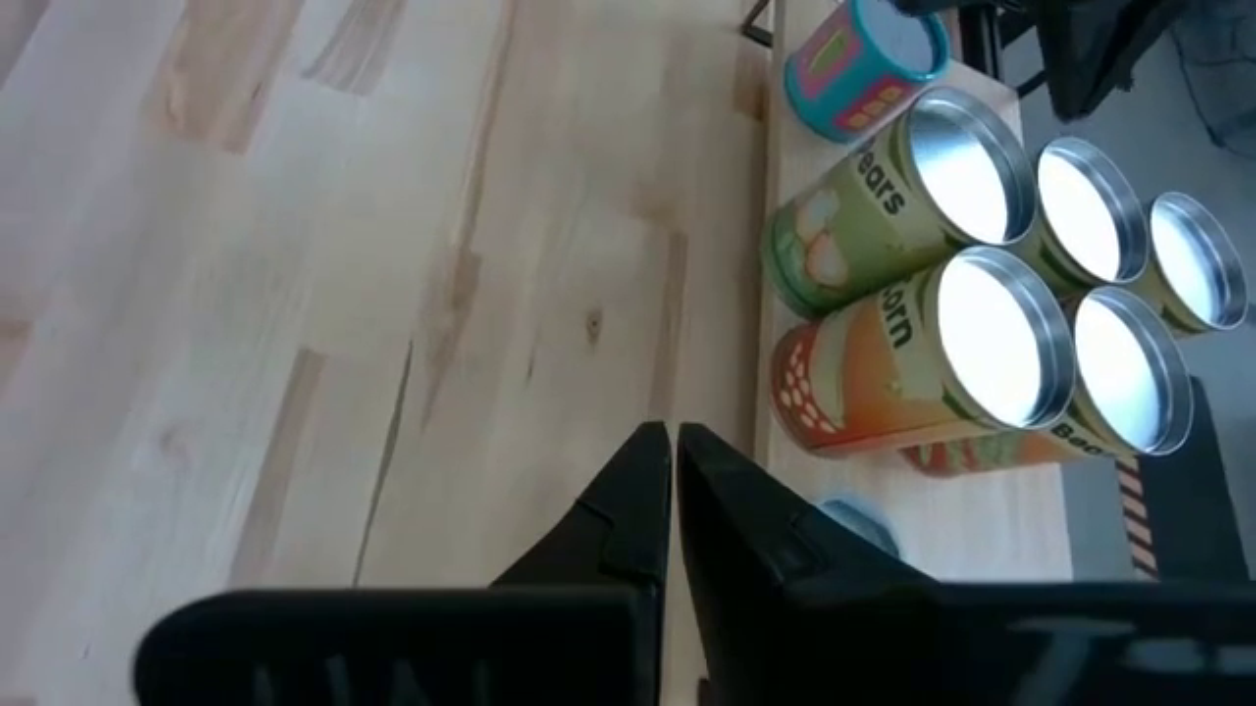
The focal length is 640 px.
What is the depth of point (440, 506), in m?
0.28
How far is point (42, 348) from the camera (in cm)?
23.7
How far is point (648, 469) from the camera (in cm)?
8.5
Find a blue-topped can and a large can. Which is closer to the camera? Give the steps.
Blue-topped can: at (874, 55), depth ≈ 31.2 cm
Large can: at (939, 363), depth ≈ 21.8 cm
Compare the depths: 21.8 < 31.2
Closer: large can
